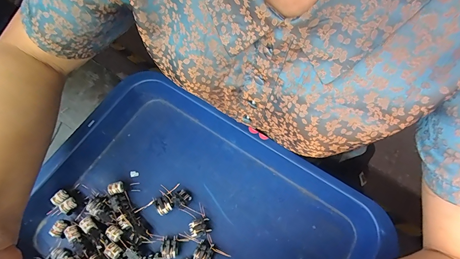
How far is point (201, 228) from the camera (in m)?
0.321
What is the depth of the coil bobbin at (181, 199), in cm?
33.7
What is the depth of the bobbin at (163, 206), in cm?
34.0
